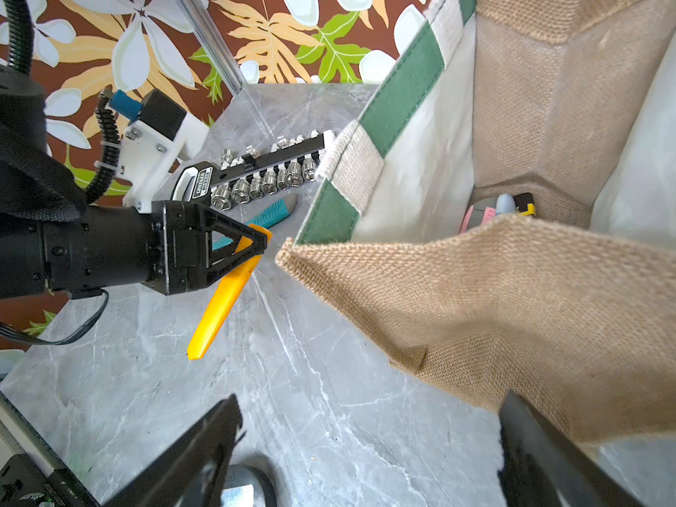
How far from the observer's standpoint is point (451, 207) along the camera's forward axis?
296 millimetres

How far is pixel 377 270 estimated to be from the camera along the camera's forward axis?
123 mm

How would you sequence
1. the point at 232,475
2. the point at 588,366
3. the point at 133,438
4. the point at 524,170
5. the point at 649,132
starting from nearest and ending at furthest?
the point at 588,366
the point at 649,132
the point at 524,170
the point at 232,475
the point at 133,438

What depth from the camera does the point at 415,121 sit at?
18.7 cm

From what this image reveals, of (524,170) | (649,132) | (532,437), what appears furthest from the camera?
(524,170)

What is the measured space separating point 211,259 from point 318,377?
16.9 centimetres

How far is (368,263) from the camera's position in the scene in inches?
4.70

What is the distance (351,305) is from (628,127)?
0.270 meters

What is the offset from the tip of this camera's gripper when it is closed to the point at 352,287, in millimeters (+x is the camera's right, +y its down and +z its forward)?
(-1, -33, 60)

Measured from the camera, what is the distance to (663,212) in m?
0.149

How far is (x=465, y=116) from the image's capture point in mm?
264

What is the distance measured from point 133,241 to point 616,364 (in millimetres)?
306

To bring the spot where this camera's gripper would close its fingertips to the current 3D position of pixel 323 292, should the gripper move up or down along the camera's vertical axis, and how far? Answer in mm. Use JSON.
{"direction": "up", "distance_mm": 32}

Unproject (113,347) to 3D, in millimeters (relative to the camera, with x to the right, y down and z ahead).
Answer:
(-328, 129, 451)

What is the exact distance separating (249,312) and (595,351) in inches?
14.35

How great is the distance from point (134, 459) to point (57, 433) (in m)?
0.142

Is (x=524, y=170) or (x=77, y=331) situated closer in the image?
(x=524, y=170)

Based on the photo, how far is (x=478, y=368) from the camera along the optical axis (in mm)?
234

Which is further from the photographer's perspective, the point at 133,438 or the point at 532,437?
the point at 133,438

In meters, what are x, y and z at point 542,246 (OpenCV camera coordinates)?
(0.070, -0.002, 0.091)

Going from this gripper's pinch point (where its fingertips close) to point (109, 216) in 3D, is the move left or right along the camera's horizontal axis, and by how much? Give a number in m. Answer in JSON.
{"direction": "left", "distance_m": 0.171}

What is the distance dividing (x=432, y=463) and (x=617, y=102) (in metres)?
0.322

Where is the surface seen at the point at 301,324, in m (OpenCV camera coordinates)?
(-0.045, 0.083, 0.364)

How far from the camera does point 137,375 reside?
411 mm

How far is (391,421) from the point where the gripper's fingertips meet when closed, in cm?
21.7

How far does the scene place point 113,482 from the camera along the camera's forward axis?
0.349 metres

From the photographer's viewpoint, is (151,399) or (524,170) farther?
(151,399)
